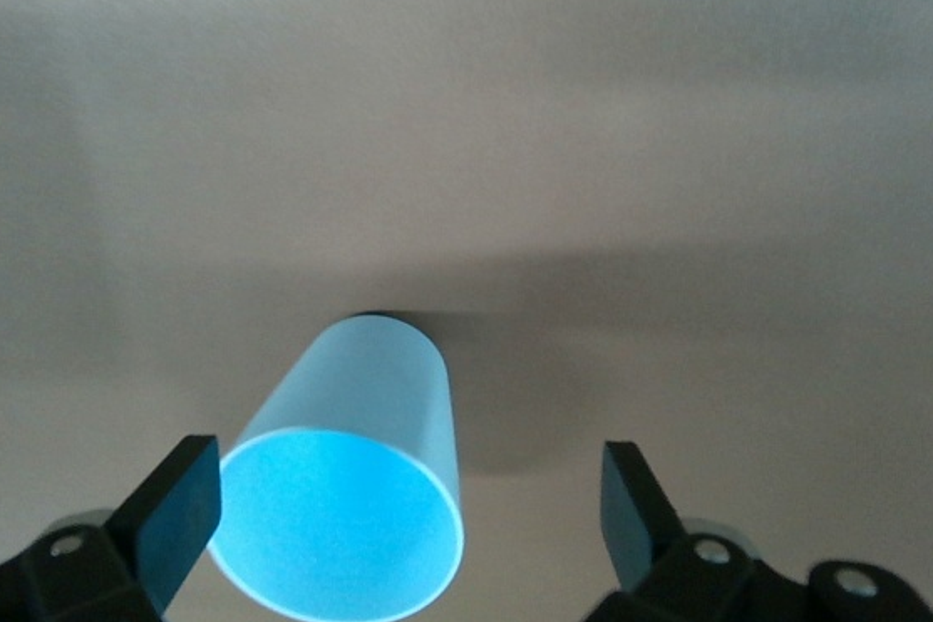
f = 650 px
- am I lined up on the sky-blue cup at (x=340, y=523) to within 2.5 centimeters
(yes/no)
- no
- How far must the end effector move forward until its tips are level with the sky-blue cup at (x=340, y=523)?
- around 5.9 centimeters
